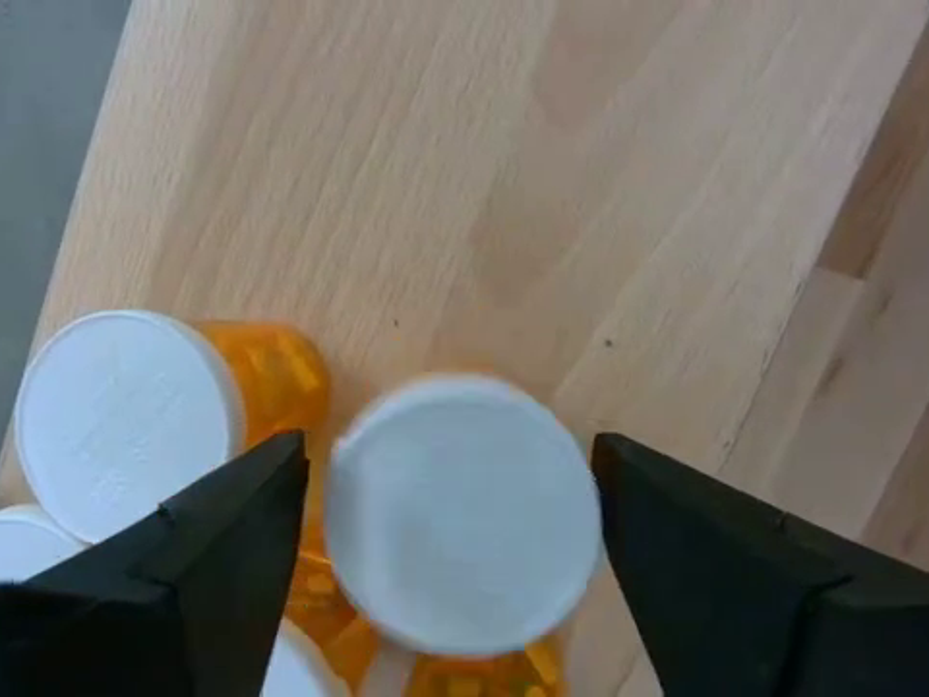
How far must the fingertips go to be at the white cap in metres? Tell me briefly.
0.019 meters away.
